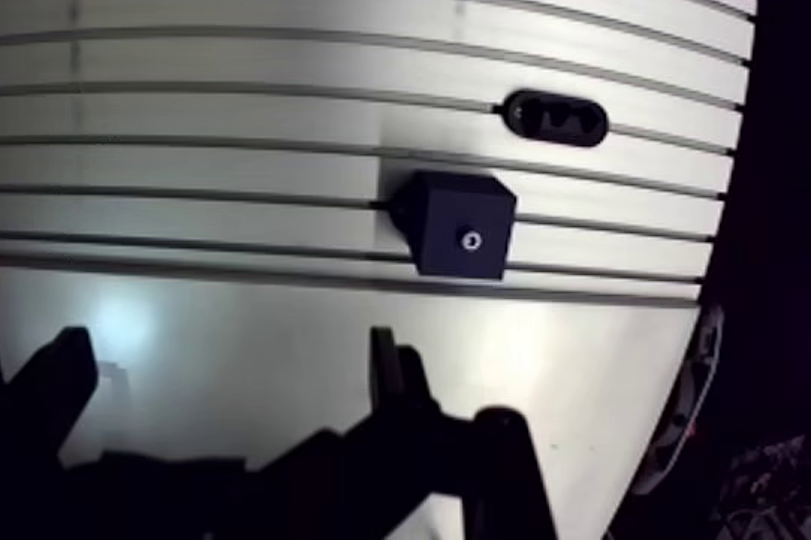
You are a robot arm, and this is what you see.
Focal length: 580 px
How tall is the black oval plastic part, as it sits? I'd say 0.039 meters.
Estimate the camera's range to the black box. Estimated at 0.455 meters.
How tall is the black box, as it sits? It stands 0.073 meters high.
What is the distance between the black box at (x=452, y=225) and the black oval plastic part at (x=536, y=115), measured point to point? My estimate is 0.134 meters.
